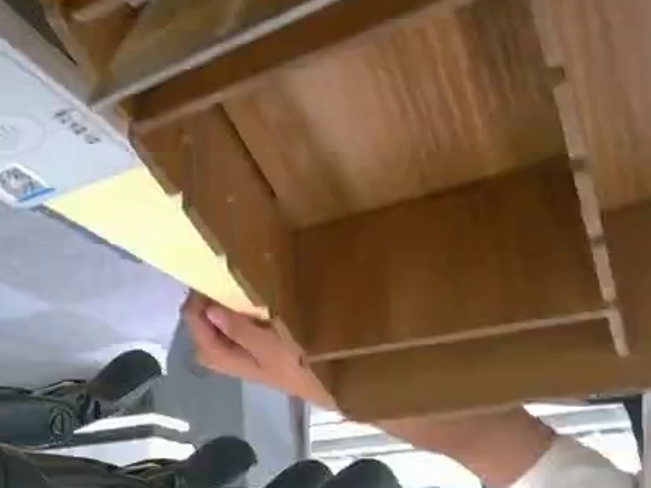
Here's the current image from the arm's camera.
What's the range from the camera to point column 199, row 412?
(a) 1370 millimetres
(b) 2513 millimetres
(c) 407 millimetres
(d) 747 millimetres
(a)

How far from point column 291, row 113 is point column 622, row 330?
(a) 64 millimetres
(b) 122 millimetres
(b)

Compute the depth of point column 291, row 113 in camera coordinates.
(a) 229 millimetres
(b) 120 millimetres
(a)

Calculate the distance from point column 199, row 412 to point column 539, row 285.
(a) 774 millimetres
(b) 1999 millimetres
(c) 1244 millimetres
(c)

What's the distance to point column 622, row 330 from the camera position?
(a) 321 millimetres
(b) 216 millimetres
(b)

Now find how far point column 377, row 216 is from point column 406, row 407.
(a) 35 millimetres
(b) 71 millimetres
(b)

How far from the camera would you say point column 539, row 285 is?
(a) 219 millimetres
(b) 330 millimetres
(a)

